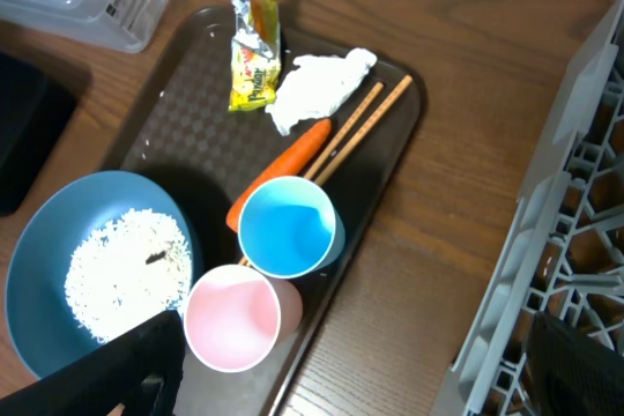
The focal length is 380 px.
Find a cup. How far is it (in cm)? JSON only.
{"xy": [244, 306], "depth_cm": 29.5}
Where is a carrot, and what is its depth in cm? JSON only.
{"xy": [292, 160], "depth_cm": 35.6}
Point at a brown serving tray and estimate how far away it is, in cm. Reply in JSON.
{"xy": [200, 148], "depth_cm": 40.2}
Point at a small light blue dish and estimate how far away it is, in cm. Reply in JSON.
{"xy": [49, 339], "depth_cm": 35.5}
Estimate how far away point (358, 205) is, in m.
0.357
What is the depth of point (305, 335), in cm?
34.1
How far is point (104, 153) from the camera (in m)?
0.428
